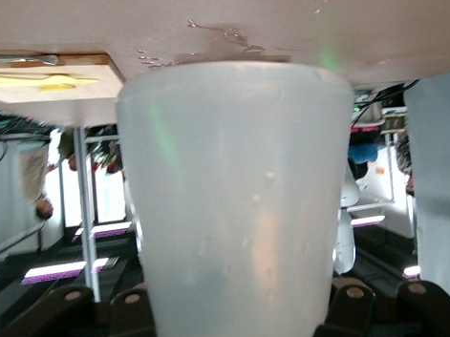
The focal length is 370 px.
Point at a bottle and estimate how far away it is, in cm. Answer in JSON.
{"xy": [235, 207], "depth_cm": 10.7}
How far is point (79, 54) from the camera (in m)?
0.510
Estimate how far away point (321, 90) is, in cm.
11.4
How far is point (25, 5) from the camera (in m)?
0.333
